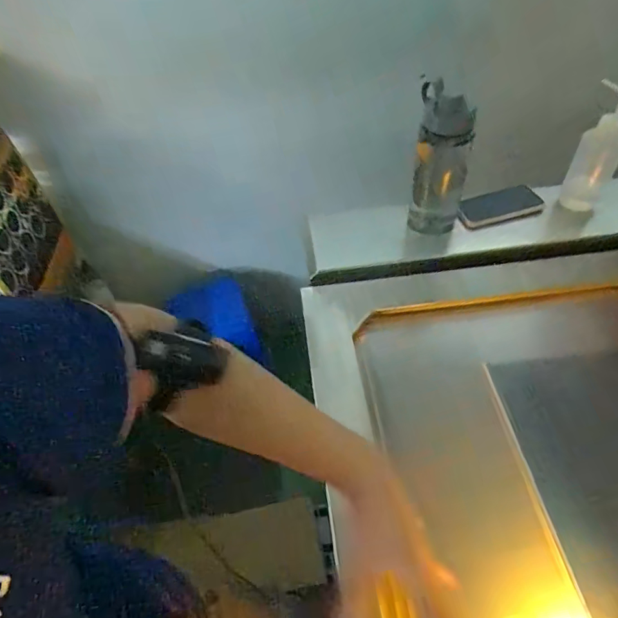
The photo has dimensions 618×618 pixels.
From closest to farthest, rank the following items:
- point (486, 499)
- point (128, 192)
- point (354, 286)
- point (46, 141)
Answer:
point (486, 499) < point (354, 286) < point (46, 141) < point (128, 192)

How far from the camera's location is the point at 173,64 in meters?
0.603

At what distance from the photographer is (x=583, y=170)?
85.2cm

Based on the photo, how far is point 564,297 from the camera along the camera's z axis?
77.9 cm

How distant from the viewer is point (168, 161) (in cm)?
96.9

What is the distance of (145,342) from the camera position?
0.356 m

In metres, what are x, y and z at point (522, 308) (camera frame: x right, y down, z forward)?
(0.370, -0.001, 0.772)

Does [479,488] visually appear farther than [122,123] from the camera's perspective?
No

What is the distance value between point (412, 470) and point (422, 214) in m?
0.496

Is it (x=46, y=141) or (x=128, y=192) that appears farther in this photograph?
(x=128, y=192)

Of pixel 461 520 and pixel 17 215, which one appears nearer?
pixel 461 520

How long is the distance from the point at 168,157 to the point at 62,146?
32.9 cm

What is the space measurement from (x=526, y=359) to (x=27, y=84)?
43.45 inches

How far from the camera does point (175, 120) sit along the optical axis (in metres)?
0.810

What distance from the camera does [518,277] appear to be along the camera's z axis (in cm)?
79.8

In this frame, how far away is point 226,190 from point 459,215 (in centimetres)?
59.2

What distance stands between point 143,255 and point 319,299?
763 mm

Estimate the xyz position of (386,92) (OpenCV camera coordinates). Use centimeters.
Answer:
(17.4, -48.6, 100.1)

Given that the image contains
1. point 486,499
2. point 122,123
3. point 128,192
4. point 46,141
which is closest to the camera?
point 486,499

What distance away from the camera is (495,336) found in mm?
747

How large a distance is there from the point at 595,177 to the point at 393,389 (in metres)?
0.565

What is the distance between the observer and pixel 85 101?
2.926ft

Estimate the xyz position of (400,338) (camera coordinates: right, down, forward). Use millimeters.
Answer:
(157, 50, 767)
